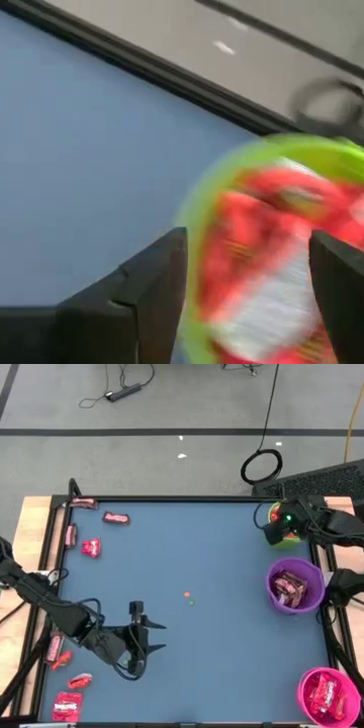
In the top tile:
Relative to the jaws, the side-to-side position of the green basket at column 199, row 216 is 21mm to the left.
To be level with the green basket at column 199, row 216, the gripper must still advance 49mm.
